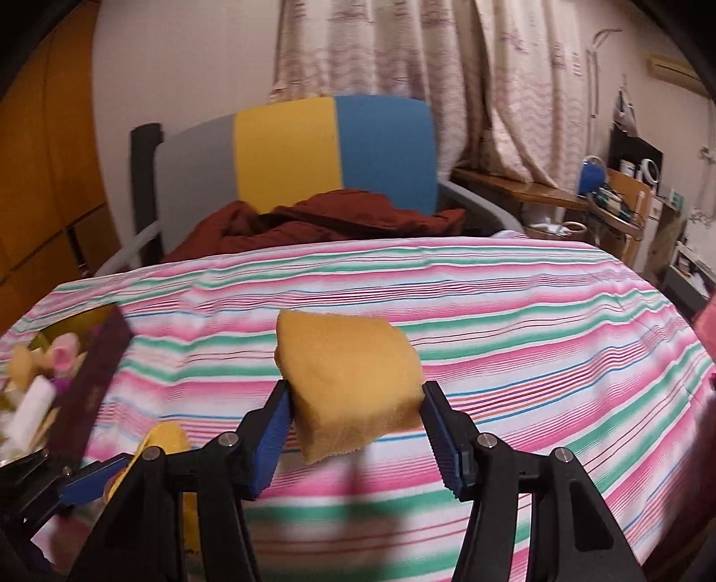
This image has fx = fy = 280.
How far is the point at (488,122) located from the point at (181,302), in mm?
1347 millimeters
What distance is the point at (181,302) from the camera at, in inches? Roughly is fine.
13 inches
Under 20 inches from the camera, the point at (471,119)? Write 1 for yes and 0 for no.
0
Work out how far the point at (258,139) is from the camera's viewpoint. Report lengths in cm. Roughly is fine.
81 centimeters
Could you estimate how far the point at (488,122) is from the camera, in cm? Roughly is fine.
93 centimeters
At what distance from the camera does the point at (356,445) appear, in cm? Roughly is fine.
11 centimeters
